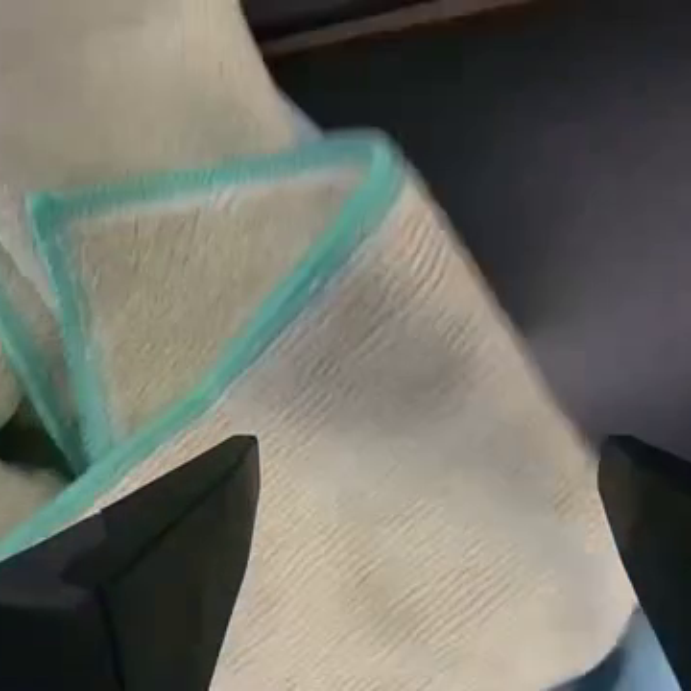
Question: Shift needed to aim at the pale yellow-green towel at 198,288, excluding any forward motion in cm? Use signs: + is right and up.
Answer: (-4.7, 2.3)

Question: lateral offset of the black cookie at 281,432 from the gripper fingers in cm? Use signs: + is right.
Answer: no black cookie in view

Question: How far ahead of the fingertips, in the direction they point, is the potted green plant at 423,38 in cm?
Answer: not in the image

